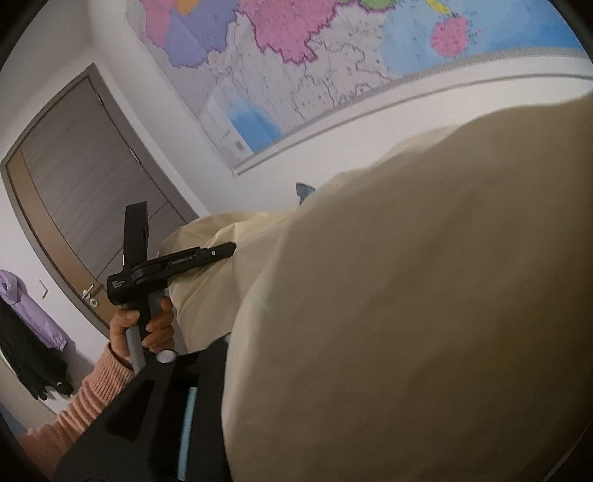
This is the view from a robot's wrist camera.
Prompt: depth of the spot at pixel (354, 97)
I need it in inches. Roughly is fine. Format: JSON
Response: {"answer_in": 9}

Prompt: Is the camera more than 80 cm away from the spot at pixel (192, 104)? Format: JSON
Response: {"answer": false}

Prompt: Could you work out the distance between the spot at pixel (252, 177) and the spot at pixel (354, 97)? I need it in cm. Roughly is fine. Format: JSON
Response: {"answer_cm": 38}

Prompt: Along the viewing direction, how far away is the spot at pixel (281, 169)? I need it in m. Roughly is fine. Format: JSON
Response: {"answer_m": 0.46}

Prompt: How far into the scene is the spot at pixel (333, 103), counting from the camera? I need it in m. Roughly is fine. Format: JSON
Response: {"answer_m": 0.26}

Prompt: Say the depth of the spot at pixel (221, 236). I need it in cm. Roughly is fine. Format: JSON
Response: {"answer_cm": 30}

